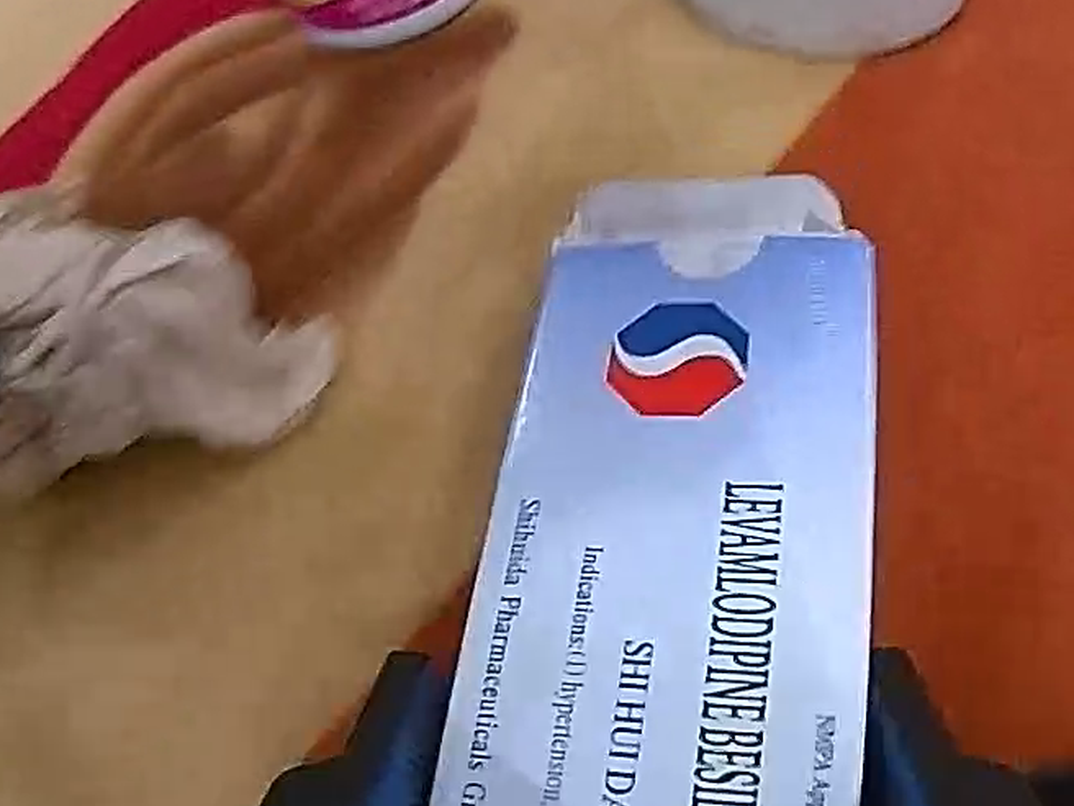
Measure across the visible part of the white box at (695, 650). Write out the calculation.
True size ≈ 4.5 cm
Opposite edges: (468, 625), (867, 669)
Size in the image = √((867 - 468)² + (669 - 625)²) = 401 px
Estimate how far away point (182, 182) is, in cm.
19.1
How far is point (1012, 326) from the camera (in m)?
0.15
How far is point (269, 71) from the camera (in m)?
0.20
